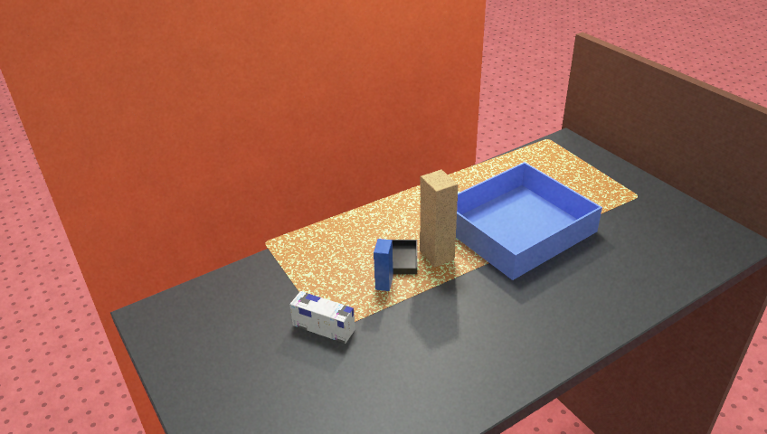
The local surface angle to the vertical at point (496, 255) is 0°.
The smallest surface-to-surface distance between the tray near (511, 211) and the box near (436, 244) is 1.4 inches.
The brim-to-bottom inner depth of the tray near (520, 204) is 2.0 inches.
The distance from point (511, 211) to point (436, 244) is 8.7 inches.
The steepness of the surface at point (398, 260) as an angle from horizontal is 0°.
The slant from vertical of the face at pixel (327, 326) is 0°.
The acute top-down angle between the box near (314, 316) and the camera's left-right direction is 25°.
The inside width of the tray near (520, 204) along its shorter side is 7.3 inches.
